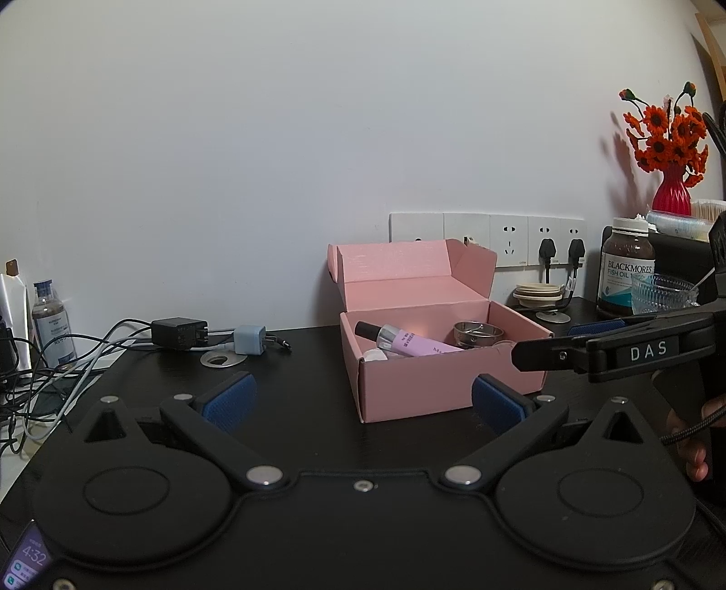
Prompt: quick check: point (400,311) or point (495,159) closer to cam? Tell me briefly.
Response: Between point (400,311) and point (495,159), the one more in the foreground is point (400,311).

Prompt: quick check: point (497,70) or point (282,10) closer to cam? Tell me briefly.
Response: Between point (497,70) and point (282,10), the one more in the foreground is point (282,10).

Prompt: quick check: point (367,440) or point (326,279) closer to cam? Tell me briefly.
Response: Between point (367,440) and point (326,279), the one more in the foreground is point (367,440).

Prompt: need distance point (497,70) to point (326,279)
Round it. Tell me briefly.
Response: distance from point (497,70) to point (326,279) is roughly 19 inches

Prompt: what depth is point (469,176) at
Round it. Tell me briefly.
Response: Point (469,176) lies at roughly 20 inches from the camera.

Prompt: Now find how far point (495,159) is from point (400,311). Round it. Tell me briefly.
Response: A string stretched from point (400,311) to point (495,159) would measure 14 inches.

